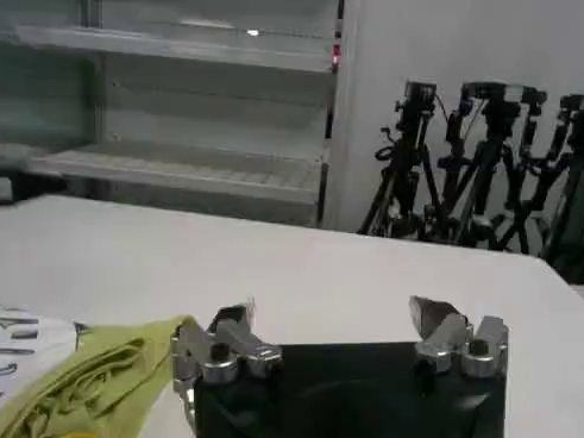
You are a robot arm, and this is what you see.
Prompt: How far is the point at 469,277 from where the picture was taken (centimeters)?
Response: I'd say 55.9 centimeters.

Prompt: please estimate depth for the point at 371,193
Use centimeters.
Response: It's 159.8 centimeters away.

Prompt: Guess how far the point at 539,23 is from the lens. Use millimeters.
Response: Depth: 1378 millimeters.

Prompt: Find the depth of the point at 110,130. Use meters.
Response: The camera is 1.587 meters from the point at 110,130.

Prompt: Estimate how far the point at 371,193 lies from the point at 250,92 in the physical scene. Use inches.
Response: ~24.0 inches

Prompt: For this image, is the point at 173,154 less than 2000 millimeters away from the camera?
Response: yes

